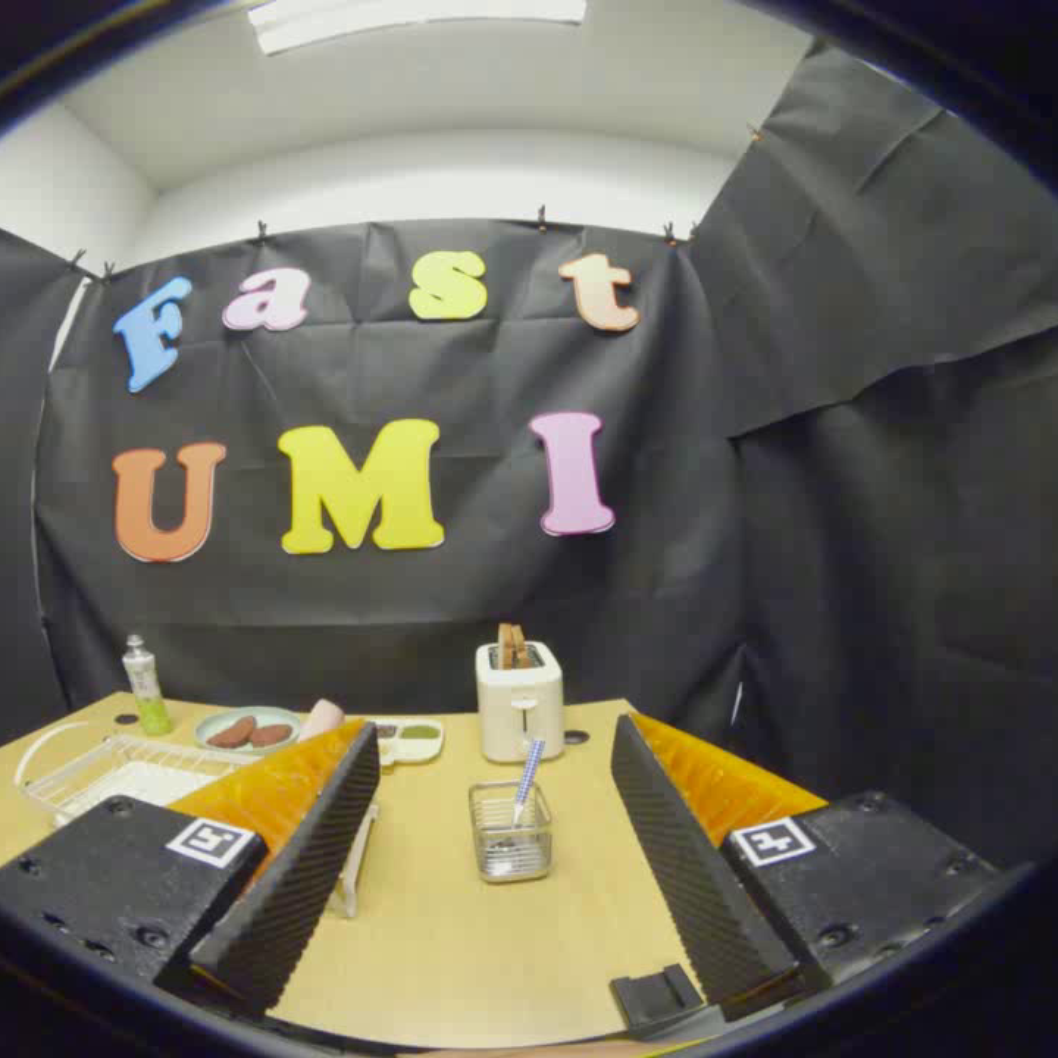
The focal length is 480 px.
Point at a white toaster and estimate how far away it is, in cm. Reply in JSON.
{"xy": [517, 692], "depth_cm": 63.6}
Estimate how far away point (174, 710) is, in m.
0.74
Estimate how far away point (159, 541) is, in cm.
86.9
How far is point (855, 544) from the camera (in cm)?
64.6
